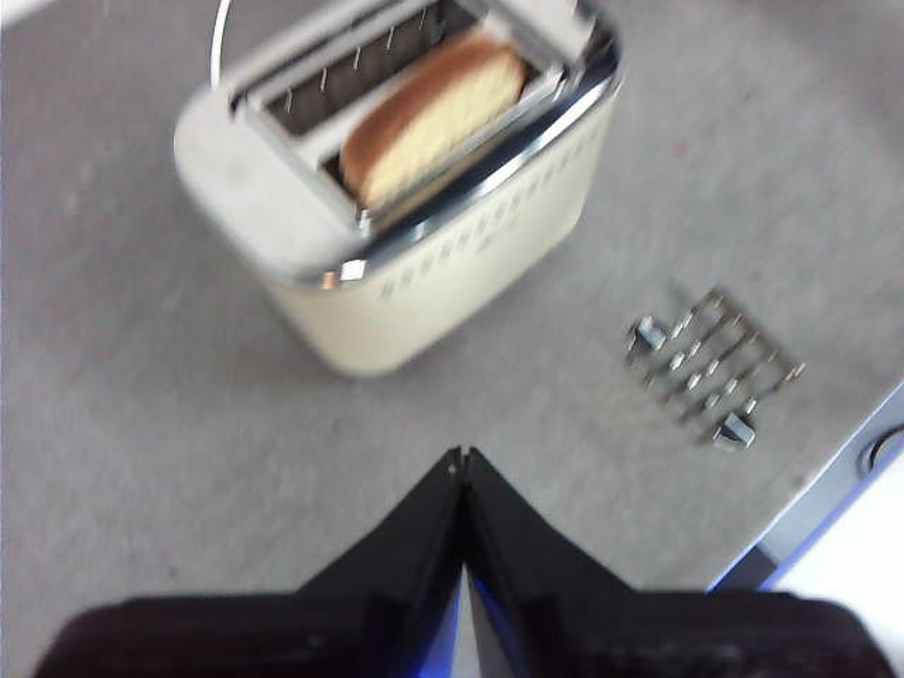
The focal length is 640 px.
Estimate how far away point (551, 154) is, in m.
0.36
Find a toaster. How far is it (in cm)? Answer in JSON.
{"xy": [372, 283], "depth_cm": 33.3}
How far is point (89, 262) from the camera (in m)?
0.52
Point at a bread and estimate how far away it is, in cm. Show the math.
Position in the image: (469, 78)
Edges: (345, 179), (510, 46)
Size in the image = √((510 - 345)² + (179 - 46)²) = 212 px
Real size ≈ 11.5 cm
Distance = focal length · real size / size in the image = 640 · 11.5 / 212 = 34.7 cm
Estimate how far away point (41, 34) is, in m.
0.61
